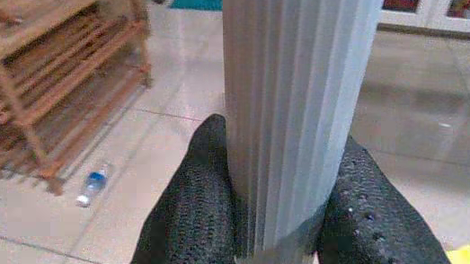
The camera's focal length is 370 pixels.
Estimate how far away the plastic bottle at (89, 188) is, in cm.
102.3
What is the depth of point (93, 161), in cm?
107.0
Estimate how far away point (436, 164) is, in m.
1.043
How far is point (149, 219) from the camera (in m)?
0.067
